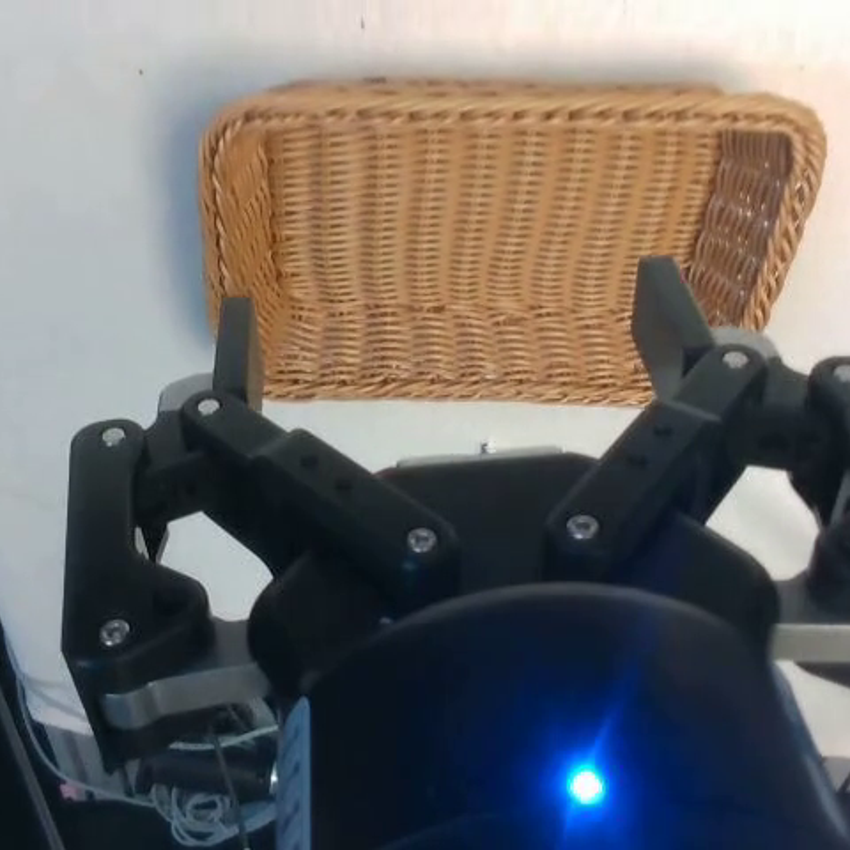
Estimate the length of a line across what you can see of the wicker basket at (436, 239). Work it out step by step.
True size ≈ 29.6 cm
Edges: (206, 236), (796, 246)
Size in pixels = √((796 − 206)² + (246 − 236)²) = 590 px
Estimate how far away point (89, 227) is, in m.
0.614
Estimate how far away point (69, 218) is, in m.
0.610
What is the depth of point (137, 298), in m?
0.650
